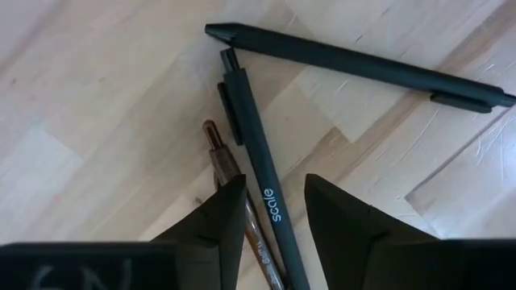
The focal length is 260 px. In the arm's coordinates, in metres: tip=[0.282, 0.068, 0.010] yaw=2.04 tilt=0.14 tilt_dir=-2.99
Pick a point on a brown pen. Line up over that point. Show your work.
Brown pen: at (222, 159)
Where the gripper would land: (277, 177)
Error right in the picture: about -0.024 m
Error up in the picture: about 0.010 m
Picture right, in the arm's axes = (cos(yaw), sin(yaw)) = (cos(2.04), sin(2.04)) = (-0.452, 0.892)
Picture up, in the arm's axes = (-sin(yaw), cos(yaw)) = (-0.892, -0.452)
Move = error right * picture right + error up * picture up = -0.024 * (-0.452, 0.892) + 0.010 * (-0.892, -0.452) = (0.002, -0.026) m
New position = tip + move = (0.282, 0.068) + (0.002, -0.026) = (0.284, 0.042) m
Distance to move = sqrt(0.002^2 + (-0.026)^2) = 0.026 m
Lined up already (within 0.02 m)? 0.026 >= 0.02, so no
